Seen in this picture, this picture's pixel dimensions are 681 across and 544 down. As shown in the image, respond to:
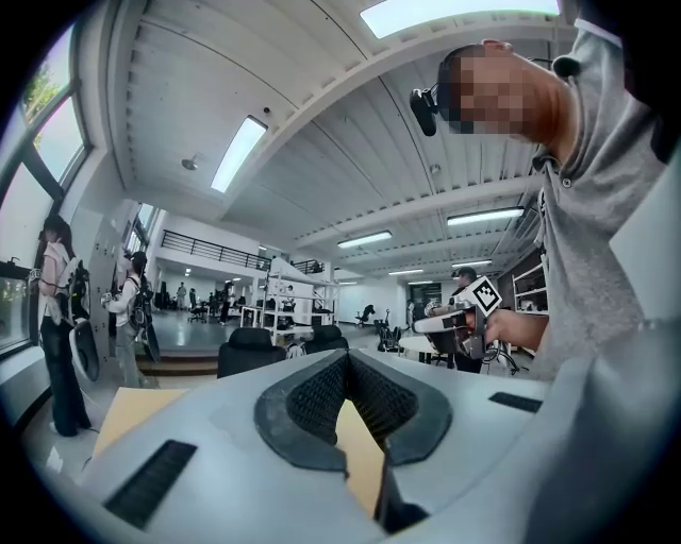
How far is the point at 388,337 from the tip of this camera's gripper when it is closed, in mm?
3230

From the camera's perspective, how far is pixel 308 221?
3151mm

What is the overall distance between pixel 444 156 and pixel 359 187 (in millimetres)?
1191

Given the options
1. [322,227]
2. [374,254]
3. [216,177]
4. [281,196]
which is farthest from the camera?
[374,254]

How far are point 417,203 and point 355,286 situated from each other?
3713 millimetres

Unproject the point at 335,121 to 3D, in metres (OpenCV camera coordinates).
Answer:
(-0.076, -1.445, 1.218)

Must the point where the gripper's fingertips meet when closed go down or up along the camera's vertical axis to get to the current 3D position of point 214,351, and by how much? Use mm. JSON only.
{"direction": "down", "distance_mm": 1414}

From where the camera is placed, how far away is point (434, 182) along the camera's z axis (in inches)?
74.96

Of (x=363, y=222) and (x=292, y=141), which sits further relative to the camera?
(x=363, y=222)

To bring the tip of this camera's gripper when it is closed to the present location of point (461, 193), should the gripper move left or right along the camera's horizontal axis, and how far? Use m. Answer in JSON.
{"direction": "right", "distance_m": 1.710}

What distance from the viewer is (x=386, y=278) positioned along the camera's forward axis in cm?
510.9

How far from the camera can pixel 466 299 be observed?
0.282 m

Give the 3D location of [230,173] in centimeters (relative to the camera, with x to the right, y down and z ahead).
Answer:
(-121.3, -104.9, 136.0)

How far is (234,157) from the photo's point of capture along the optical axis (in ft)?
3.850

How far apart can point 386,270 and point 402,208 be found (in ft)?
9.309

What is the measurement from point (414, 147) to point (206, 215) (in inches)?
136.81

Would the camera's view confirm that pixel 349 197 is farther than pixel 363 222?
No

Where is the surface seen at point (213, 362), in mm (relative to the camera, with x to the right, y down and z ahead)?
(-2159, 1526, 2021)

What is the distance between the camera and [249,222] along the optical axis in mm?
3099

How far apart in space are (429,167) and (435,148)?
0.972 ft

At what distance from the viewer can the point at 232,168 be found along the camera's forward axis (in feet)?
4.254

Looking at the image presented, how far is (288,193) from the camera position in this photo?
7.567 ft

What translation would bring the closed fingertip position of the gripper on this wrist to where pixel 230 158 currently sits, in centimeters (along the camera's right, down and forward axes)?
(-110.0, -114.1, 106.4)

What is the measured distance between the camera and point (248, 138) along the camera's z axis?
1.002 m

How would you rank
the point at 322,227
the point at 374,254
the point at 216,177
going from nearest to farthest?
the point at 216,177 → the point at 322,227 → the point at 374,254

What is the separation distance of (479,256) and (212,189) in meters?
6.924

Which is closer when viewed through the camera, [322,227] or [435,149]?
[435,149]
